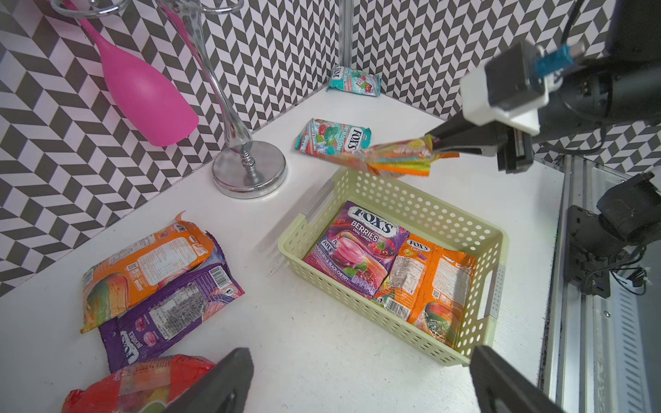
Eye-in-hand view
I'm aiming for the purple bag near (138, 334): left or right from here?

Left.

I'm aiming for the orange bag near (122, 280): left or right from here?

Left.

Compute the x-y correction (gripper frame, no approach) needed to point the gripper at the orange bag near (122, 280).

Left by 30.5 centimeters / down by 11.9 centimeters.

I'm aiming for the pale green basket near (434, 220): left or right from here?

Right.

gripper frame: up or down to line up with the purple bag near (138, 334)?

Down.

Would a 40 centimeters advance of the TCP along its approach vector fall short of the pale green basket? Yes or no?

No.

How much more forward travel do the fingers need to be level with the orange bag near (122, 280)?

18.1 centimeters.

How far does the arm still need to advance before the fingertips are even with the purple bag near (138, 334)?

14.4 centimeters.

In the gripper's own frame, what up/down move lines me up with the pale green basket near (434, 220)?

Down by 9.3 centimeters.

